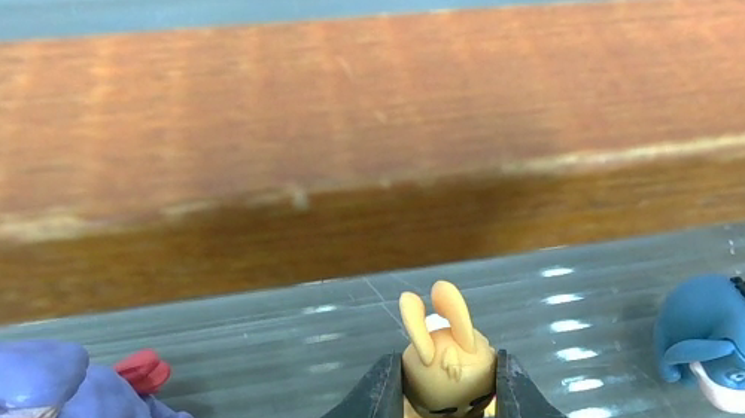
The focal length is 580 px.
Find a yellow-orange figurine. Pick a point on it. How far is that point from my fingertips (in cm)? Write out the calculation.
Where the fingertips would meet: at (449, 370), depth ≈ 14.9 cm
Yellow-orange figurine: at (449, 362), depth ≈ 13.1 cm
Forward = object depth - fingertip depth = 13.1 - 14.9 = -1.8 cm
Right of the fingertips ≈ 0.0 cm
Down from the fingertips ≈ -0.4 cm
Straight-line distance = √(forward² + right² + down²) = √((-1.8)² + 0.0² + (-0.4)²) = 1.8 cm
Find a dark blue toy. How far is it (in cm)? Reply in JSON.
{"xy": [721, 339], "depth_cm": 15.6}
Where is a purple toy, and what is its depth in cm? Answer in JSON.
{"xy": [18, 399], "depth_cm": 8.6}
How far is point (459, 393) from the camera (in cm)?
13.2
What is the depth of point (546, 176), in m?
0.039
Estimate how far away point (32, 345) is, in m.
0.093
